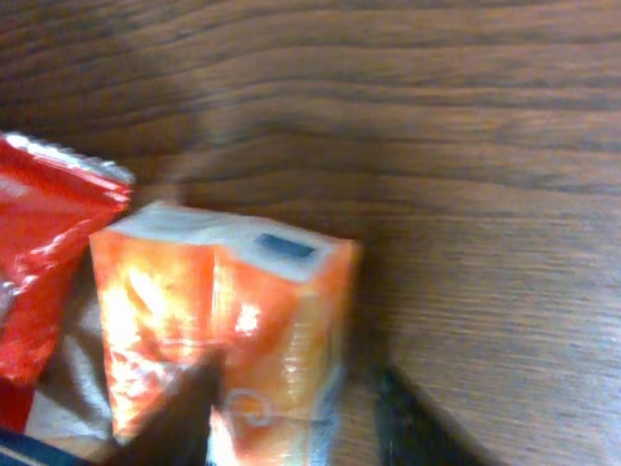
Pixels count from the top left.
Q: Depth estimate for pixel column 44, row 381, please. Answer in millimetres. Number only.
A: 154
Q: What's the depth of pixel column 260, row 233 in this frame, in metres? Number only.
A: 0.088
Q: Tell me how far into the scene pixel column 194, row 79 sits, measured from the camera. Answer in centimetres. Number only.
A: 9.6
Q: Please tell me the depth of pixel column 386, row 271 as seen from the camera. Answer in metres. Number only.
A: 0.093
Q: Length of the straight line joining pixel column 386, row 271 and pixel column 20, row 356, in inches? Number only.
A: 4.8
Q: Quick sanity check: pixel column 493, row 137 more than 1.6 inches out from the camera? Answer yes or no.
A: Yes
